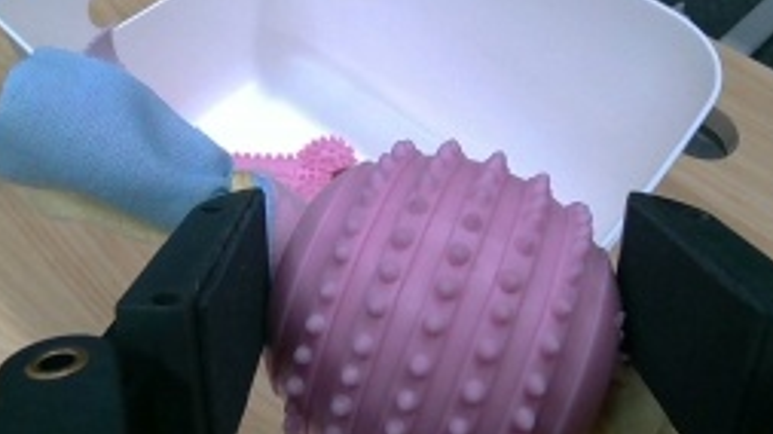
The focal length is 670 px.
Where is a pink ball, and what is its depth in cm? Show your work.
Pixel: (447, 307)
Endpoints: (285, 250), (599, 407)
Size in the image = √((599 − 285)² + (407 − 250)²) = 351 px
Physical size ≈ 5.0 cm
Distance from the camera = focal length × physical size / size in the image = 670 × 5.0 / 351 = 9.5 cm
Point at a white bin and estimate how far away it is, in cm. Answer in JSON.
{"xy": [383, 22], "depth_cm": 37.8}
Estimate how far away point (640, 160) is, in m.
0.29
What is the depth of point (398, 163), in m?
0.10
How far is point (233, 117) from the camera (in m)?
0.41
